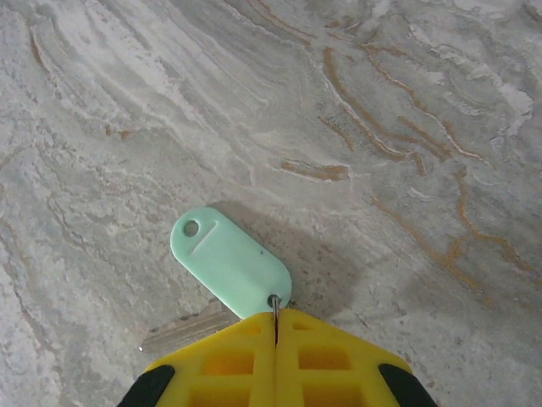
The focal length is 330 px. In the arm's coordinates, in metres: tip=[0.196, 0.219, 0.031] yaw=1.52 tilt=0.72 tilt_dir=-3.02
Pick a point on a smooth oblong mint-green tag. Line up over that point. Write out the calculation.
Smooth oblong mint-green tag: pixel (230, 263)
Going straight down, the gripper lands at: (282, 324)
Offset right in the image ≈ -0.017 m
Offset up in the image ≈ 0.019 m
Image right, in the arm's axes = (cos(yaw), sin(yaw)) = (cos(1.52), sin(1.52)) = (0.051, 0.999)
Image up, in the arm's axes = (-sin(yaw), cos(yaw)) = (-0.999, 0.051)
Move = offset right * image right + offset up * image up = -0.017 * (0.051, 0.999) + 0.019 * (-0.999, 0.051) = (-0.020, -0.016) m
Goal = tip + move = (0.196, 0.219) + (-0.020, -0.016) = (0.176, 0.203) m
Distance to move = sqrt((-0.020)^2 + (-0.016)^2) = 0.026 m
Lined up already (within 0.02 m)? 0.026 >= 0.02, so no
